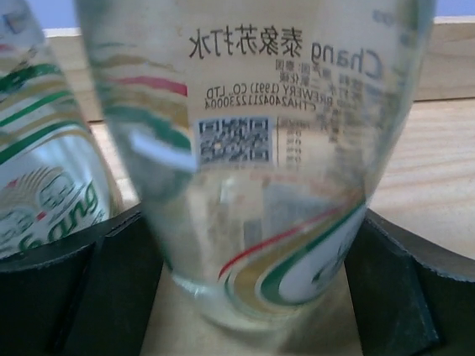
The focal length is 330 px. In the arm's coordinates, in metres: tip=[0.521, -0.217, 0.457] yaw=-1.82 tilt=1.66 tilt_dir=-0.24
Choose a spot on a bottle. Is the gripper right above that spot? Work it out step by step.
Bottle: pixel (59, 190)
Spot straight below the gripper: (253, 216)
Gap right in the image ≈ -0.055 m
Gap up in the image ≈ -0.036 m (measured parallel to the ground, though from here the point appears above the landing spot)
Image right, in the arm's axes = (cos(yaw), sin(yaw)) = (cos(-1.82), sin(-1.82)) = (-0.247, -0.969)
Image up, in the arm's axes = (-sin(yaw), cos(yaw)) = (0.969, -0.247)
Move = gap right · image right + gap up · image up = -0.055 · (-0.247, -0.969) + (-0.036) · (0.969, -0.247) = (-0.021, 0.062) m
Target = tip + move = (0.521, -0.217) + (-0.021, 0.062) = (0.500, -0.155) m
Length of the move = √((-0.021)² + 0.062²) = 0.065 m
Lined up (within 0.02 m)? 0.065 ≥ 0.02, so no
